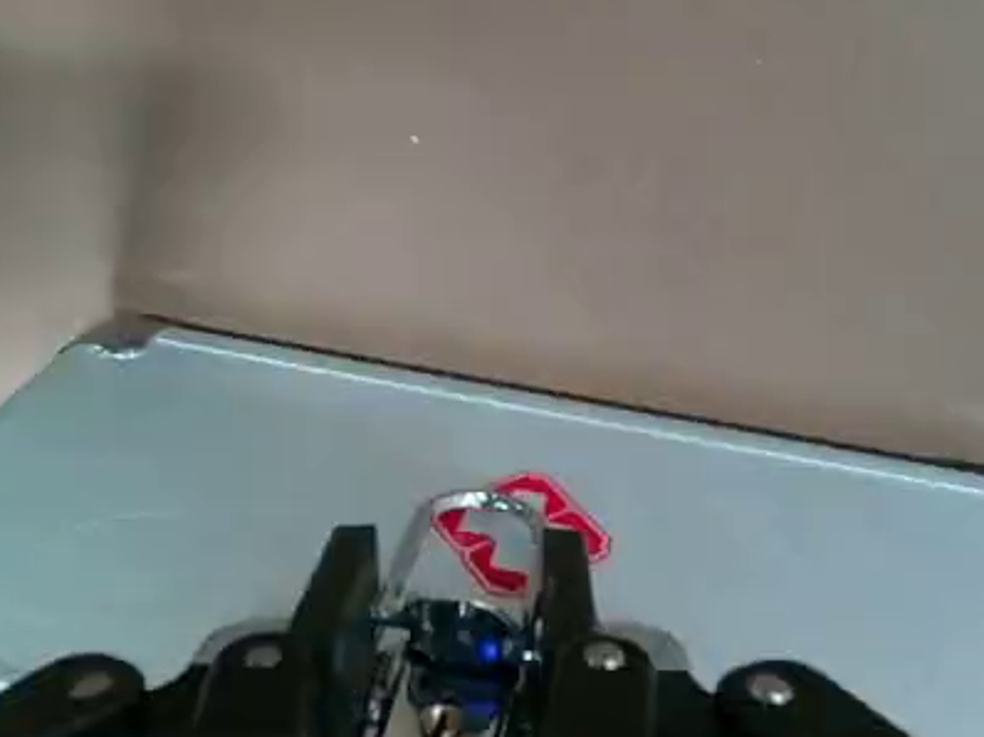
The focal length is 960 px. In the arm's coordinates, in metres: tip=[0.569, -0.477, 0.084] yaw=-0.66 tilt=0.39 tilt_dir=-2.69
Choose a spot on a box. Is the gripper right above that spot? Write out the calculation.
Box: pixel (757, 528)
Where the gripper would land: (462, 579)
Offset right in the image: about 0.050 m
Offset up in the image: about -0.024 m (measured parallel to the ground, though from here the point appears above the landing spot)
Image right, in the arm's axes = (cos(yaw), sin(yaw)) = (cos(-0.66), sin(-0.66)) = (0.790, -0.613)
Image up, in the arm's axes = (-sin(yaw), cos(yaw)) = (0.613, 0.790)
Move = offset right * image right + offset up * image up = 0.050 * (0.790, -0.613) + (-0.024) * (0.613, 0.790) = (0.025, -0.050) m
New position = tip + move = (0.569, -0.477) + (0.025, -0.050) = (0.594, -0.527) m
Length of the move = sqrt(0.025^2 + (-0.050)^2) = 0.056 m
Lined up (within 0.02 m)? 0.056 >= 0.02, so no
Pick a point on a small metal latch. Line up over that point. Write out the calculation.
Small metal latch: pixel (458, 582)
Where the gripper would land: (462, 579)
Offset right in the image: about -0.005 m
Offset up in the image: about -0.016 m
Image right, in the arm's axes = (cos(yaw), sin(yaw)) = (cos(-0.66), sin(-0.66)) = (0.790, -0.613)
Image up, in the arm's axes = (-sin(yaw), cos(yaw)) = (0.613, 0.790)
Move = offset right * image right + offset up * image up = -0.005 * (0.790, -0.613) + (-0.016) * (0.613, 0.790) = (-0.014, -0.010) m
New position = tip + move = (0.569, -0.477) + (-0.014, -0.010) = (0.555, -0.487) m
Length of the move = sqrt((-0.014)^2 + (-0.010)^2) = 0.017 m
Lined up before the move (within 0.02 m)? 0.017 < 0.02, so yes
